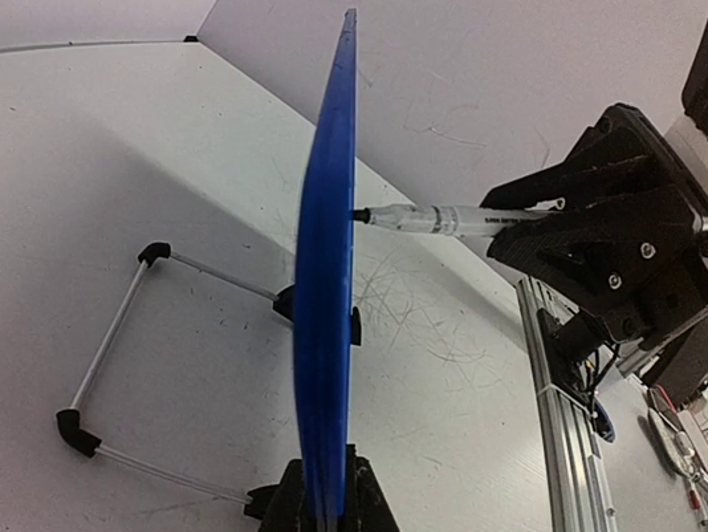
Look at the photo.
Which object, point (566,243) or point (508,522), has more distance to the camera? point (508,522)
What depth would a depth sensor at the camera report for point (512,527), in millimetres? Leave out the unit. 314
Estimate how far from the lens point (261,258) is. I need it in millimetres. Leave out the unit. 374
Determine the additional camera distance of point (652,94) over point (310,504). I need it in millimetres. Leave out the unit. 534
please estimate depth for point (470,198)
I need it in millimetres. Leave out the unit. 756
I'm wondering how far point (512,527) is from point (310,504). I need it in millimetres. Leave out the unit. 327
